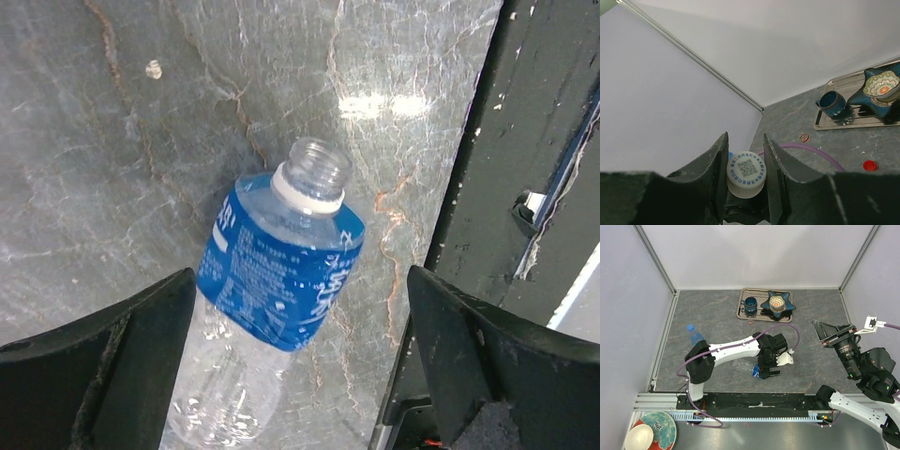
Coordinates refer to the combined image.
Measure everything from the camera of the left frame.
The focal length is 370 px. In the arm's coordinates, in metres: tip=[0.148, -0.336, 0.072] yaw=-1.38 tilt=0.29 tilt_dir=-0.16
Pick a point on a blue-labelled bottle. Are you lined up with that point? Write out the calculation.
Blue-labelled bottle: at (282, 273)
Where the gripper would land: (301, 270)
Offset right in the picture ≈ -0.007 m
Offset up in the picture ≈ -0.002 m
Picture right, in the arm's axes = (cos(yaw), sin(yaw)) = (cos(-1.38), sin(-1.38)) = (0.190, -0.982)
Picture up, in the arm's axes = (-sin(yaw), cos(yaw)) = (0.982, 0.190)
Move = offset right × picture right + offset up × picture up = -0.007 × (0.190, -0.982) + (-0.002) × (0.982, 0.190) = (-0.003, 0.006) m
Target = tip + move = (0.148, -0.336) + (-0.003, 0.006) = (0.145, -0.330) m
Distance to move = √((-0.003)² + 0.006²) = 0.007 m
Lined up (within 0.02 m)? 0.007 < 0.02, so yes
